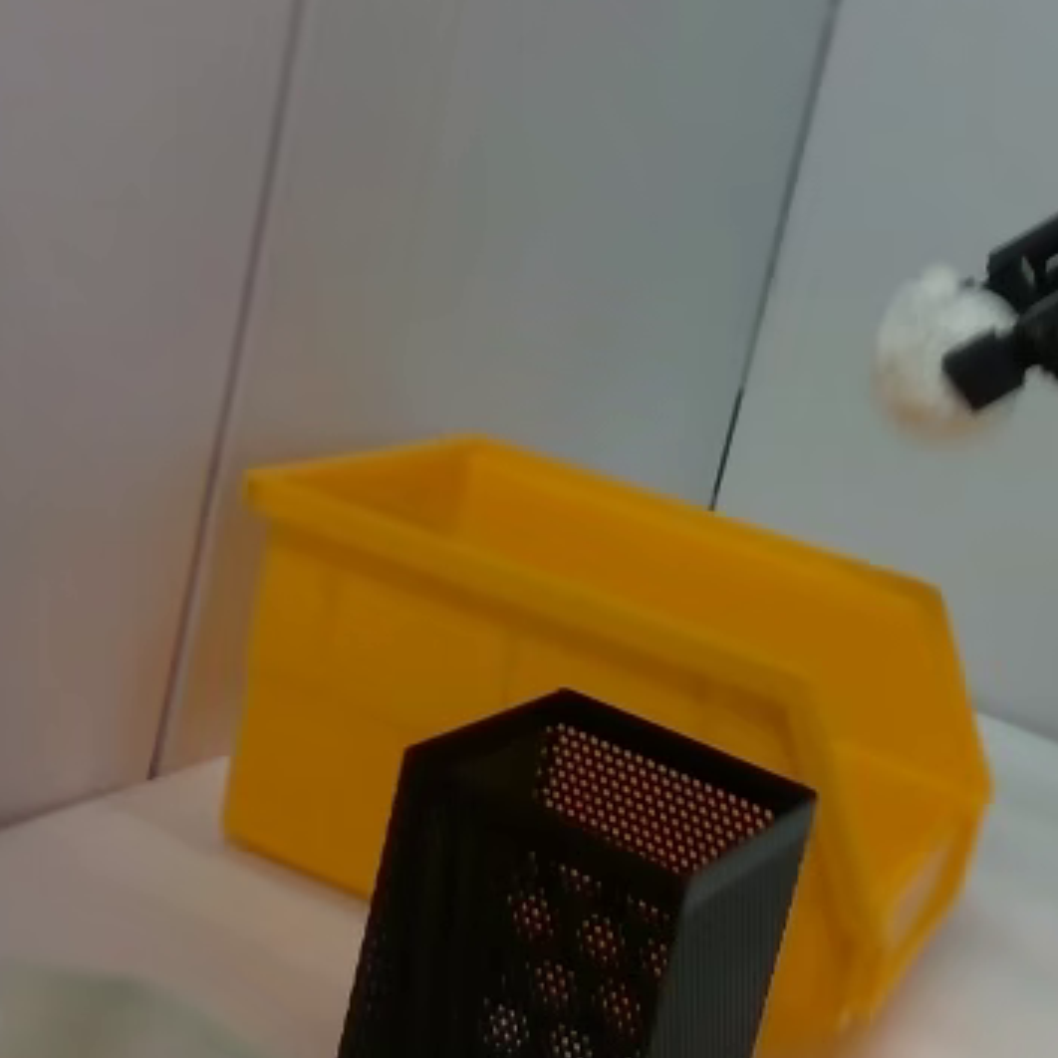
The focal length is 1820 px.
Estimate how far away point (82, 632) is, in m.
0.554
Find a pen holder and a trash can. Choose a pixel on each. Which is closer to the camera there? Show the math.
Pen holder: at (575, 930), depth ≈ 37.5 cm
Trash can: at (590, 659), depth ≈ 50.7 cm
Compare the depths: 37.5 < 50.7
Closer: pen holder
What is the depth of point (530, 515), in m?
0.649
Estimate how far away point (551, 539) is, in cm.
64.7
